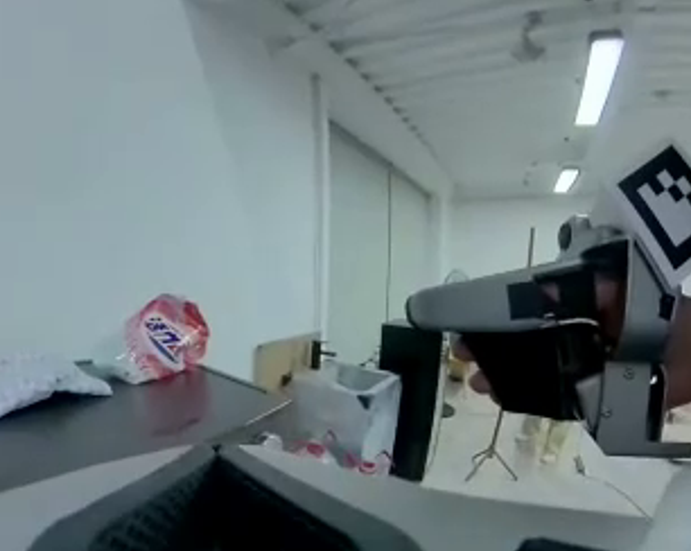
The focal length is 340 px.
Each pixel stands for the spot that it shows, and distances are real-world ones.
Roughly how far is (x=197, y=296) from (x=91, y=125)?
80.7cm

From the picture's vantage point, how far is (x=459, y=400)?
3.969 metres

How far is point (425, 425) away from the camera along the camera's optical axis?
226.4 cm

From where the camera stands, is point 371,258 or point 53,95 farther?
point 371,258

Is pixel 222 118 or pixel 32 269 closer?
pixel 32 269

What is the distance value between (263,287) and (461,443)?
2.308 m

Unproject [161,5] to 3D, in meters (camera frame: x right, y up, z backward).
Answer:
(-0.687, 1.206, -1.107)

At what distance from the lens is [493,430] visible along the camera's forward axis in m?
3.198

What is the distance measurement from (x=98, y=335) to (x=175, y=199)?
620mm

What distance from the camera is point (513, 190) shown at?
5.620 m

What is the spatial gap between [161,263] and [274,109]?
116.0 centimetres

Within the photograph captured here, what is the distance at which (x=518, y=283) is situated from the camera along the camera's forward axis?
197mm

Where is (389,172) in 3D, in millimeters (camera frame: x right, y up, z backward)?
(532, 1158, -3999)

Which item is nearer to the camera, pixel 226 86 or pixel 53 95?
pixel 53 95

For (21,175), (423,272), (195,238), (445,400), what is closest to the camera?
(21,175)

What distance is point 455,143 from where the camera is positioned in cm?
424.0

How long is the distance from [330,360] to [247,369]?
0.661 metres

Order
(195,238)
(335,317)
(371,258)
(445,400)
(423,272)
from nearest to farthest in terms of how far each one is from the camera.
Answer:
(195,238) → (335,317) → (371,258) → (445,400) → (423,272)

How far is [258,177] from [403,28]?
1.461 m

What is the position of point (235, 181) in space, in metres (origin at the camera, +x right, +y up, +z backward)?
(-0.500, 0.456, -1.544)

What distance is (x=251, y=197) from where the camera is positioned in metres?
1.650

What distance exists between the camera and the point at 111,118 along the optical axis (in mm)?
948

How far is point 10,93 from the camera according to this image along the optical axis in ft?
2.020
